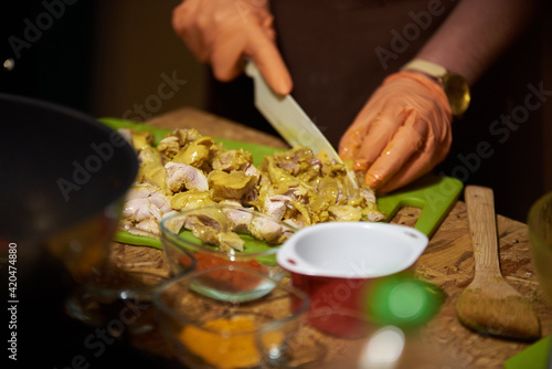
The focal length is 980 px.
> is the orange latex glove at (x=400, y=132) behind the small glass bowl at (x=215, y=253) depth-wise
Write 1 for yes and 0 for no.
1
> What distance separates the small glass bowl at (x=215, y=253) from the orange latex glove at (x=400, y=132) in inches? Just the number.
11.7
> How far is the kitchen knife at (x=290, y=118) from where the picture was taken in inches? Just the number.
42.8
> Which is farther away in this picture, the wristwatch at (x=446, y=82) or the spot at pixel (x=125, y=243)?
wristwatch at (x=446, y=82)
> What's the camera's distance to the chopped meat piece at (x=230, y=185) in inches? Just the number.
37.0
